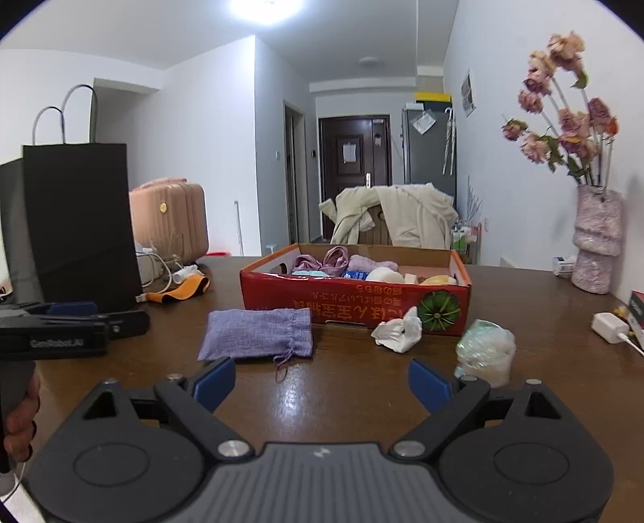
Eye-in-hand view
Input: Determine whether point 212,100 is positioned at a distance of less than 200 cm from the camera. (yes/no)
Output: No
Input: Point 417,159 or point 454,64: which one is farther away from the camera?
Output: Point 417,159
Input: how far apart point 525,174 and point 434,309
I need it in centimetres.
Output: 111 cm
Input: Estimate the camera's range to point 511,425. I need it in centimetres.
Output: 5 cm
